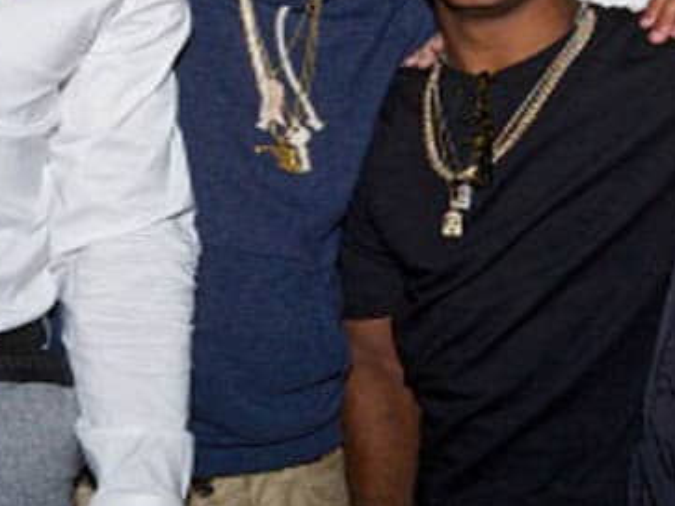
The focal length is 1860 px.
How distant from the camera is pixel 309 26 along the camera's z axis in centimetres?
220

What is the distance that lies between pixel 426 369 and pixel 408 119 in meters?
0.29

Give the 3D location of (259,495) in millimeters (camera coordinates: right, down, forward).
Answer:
(-91, 284, 2209)

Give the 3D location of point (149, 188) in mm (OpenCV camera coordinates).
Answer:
(-192, -66, 1906)

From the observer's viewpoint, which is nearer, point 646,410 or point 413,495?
point 646,410

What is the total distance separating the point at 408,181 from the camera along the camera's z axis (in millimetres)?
2074

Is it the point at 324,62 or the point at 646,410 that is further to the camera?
the point at 324,62

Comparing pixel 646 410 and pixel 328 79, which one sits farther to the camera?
pixel 328 79

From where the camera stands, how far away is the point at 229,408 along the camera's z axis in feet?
7.06

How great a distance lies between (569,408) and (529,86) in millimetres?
356

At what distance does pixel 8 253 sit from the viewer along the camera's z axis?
1.83m

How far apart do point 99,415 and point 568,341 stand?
49 centimetres

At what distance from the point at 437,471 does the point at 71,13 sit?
0.65m

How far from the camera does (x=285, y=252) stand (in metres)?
2.14

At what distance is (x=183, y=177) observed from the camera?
196cm

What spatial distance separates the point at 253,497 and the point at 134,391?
1.21 ft

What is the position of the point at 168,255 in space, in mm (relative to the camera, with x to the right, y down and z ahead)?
(-173, 2, 1914)

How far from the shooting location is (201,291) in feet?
6.98

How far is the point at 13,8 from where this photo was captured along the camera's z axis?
70.7 inches

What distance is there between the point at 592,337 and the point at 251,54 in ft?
1.70

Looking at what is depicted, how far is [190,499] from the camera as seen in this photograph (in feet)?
7.24
